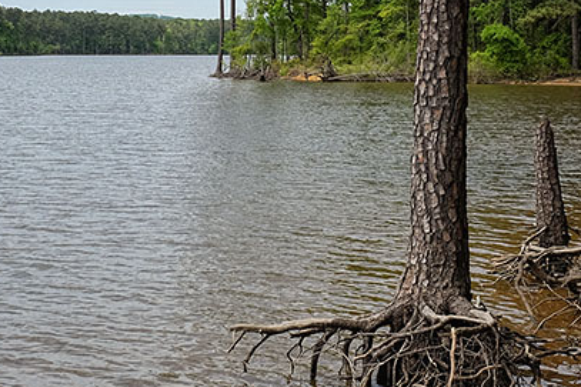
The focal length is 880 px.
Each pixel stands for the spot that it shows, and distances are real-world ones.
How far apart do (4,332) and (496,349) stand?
4.69 meters

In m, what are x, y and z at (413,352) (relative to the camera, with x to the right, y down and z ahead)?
(0.87, 1.13, 6.48)

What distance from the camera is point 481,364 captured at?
6.46m

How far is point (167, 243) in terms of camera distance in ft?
40.5

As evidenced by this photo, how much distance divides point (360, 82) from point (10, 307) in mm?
45697

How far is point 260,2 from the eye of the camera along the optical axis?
58.6m

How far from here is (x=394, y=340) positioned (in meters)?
6.62

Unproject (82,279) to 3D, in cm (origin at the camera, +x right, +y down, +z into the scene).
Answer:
(-245, 100, 1040)

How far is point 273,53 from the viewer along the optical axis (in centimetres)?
6089

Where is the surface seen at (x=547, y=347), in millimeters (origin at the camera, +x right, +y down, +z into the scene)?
(2217, 1324, 7885)

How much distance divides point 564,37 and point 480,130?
90.5 feet

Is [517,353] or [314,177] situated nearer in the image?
[517,353]

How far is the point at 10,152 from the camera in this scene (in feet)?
72.5

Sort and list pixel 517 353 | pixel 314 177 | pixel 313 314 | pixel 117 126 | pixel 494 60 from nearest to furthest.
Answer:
pixel 517 353 → pixel 313 314 → pixel 314 177 → pixel 117 126 → pixel 494 60

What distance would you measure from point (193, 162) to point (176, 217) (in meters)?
6.53

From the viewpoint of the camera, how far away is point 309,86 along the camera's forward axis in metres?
50.7

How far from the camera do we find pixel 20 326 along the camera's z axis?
28.5 ft

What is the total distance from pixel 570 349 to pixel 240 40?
5623 centimetres

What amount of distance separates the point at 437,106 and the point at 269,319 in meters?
3.31

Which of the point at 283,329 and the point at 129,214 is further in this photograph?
the point at 129,214

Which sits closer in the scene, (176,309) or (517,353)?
(517,353)

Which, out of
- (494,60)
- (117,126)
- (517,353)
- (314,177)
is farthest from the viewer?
(494,60)

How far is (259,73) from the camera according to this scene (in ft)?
196
